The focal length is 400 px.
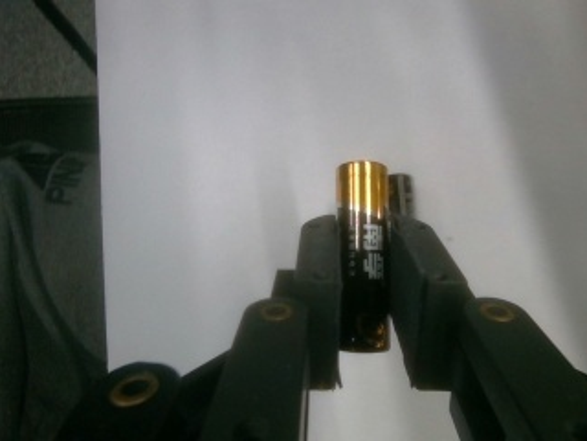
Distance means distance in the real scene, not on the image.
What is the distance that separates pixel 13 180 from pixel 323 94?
19.4cm

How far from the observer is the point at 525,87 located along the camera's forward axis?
0.188m

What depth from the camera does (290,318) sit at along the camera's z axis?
65mm

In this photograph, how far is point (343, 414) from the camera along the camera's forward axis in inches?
5.89

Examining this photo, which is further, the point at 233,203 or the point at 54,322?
the point at 54,322

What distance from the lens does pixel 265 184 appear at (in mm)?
174

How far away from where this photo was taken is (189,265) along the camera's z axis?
0.540 feet

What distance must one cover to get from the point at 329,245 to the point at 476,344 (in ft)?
0.116

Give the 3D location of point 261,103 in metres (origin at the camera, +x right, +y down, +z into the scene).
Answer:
(-0.014, -0.053, 0.184)

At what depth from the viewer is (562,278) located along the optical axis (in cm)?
16.3

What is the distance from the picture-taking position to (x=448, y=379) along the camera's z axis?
71 millimetres

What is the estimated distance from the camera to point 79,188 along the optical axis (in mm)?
257

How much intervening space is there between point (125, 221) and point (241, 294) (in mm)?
57

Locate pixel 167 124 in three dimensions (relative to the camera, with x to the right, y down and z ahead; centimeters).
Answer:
(-5.5, -4.3, 18.1)

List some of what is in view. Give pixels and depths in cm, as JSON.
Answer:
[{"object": "battery", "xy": [362, 256], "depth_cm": 8.8}]

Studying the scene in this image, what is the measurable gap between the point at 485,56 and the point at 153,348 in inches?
7.96

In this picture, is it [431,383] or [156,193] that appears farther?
[156,193]

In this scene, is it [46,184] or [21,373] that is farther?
[46,184]
